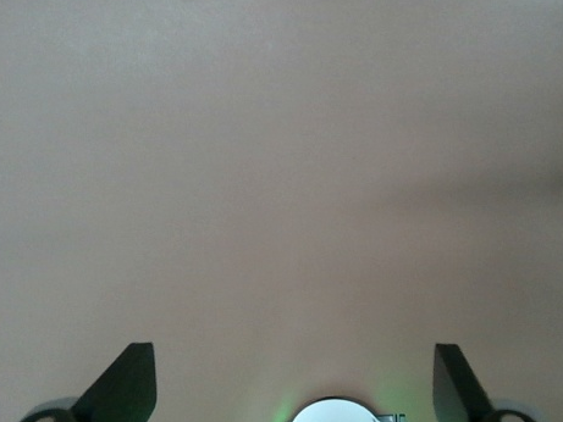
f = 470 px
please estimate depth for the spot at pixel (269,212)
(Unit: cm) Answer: It's roughly 64 cm from the lens.
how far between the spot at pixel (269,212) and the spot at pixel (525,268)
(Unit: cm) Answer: Roughly 36 cm in a straight line.
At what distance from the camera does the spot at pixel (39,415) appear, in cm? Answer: Estimated at 11 cm.
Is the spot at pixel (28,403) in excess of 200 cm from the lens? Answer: no
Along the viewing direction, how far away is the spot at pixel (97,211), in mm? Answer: Looks like 674 mm.
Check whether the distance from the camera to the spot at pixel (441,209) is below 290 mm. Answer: no
